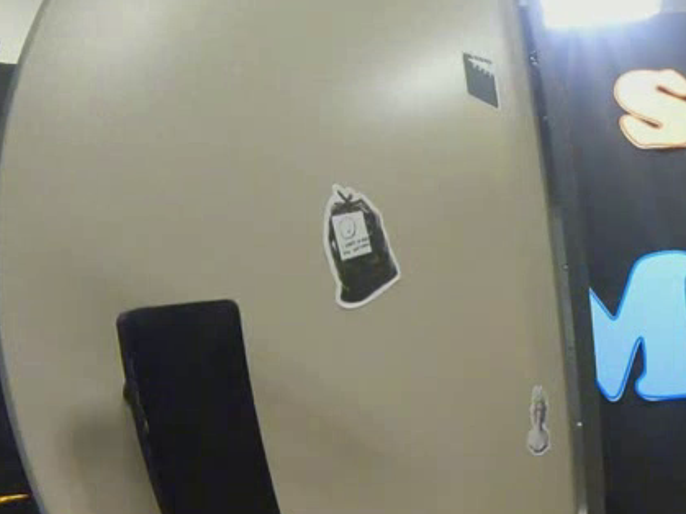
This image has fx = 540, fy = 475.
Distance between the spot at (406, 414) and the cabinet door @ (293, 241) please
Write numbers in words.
ten centimetres
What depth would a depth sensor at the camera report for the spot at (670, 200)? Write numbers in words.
eighty-six centimetres
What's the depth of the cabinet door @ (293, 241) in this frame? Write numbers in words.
nineteen centimetres
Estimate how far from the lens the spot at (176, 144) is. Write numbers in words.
fifteen centimetres
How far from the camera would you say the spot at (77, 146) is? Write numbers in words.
thirteen centimetres
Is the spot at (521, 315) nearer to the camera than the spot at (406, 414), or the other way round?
the spot at (406, 414)
